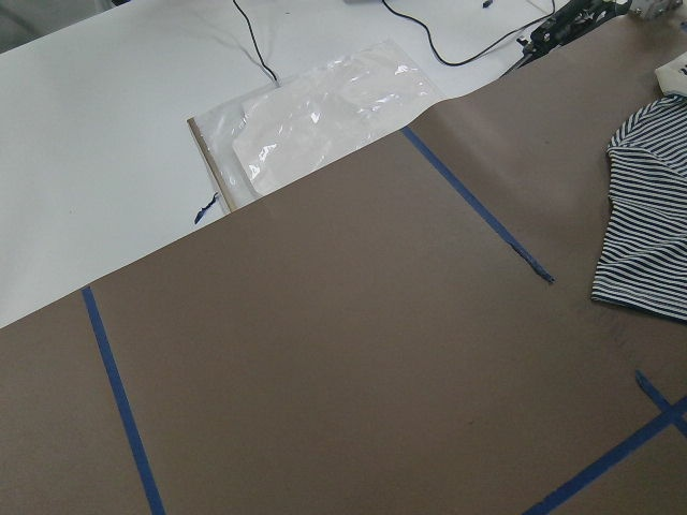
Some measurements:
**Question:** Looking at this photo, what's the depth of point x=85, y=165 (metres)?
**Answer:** 0.77 m

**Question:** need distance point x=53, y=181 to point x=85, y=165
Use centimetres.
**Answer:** 5 cm

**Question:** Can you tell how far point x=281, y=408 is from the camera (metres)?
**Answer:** 0.45 m

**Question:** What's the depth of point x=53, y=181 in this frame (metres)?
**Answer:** 0.76 m

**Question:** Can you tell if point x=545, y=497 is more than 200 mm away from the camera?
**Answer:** yes

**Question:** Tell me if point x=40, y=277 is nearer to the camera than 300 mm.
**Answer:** no

